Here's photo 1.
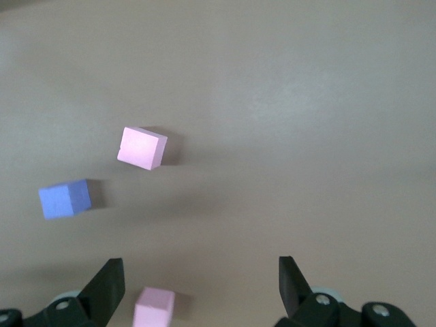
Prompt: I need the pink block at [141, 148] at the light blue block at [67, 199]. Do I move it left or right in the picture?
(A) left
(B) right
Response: (A) left

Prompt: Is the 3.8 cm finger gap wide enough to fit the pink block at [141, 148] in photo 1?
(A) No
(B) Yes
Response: (A) No

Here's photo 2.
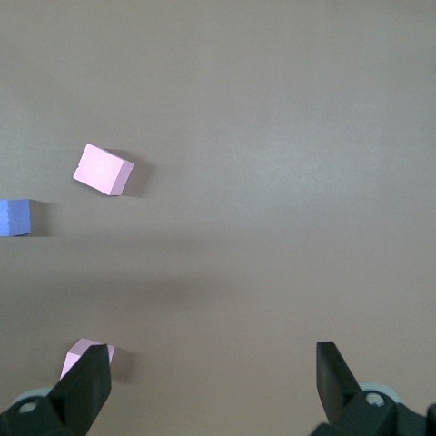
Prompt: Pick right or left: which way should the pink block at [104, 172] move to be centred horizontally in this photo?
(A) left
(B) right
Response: (B) right

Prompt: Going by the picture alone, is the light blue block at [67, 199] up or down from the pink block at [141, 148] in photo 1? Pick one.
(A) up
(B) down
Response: (B) down

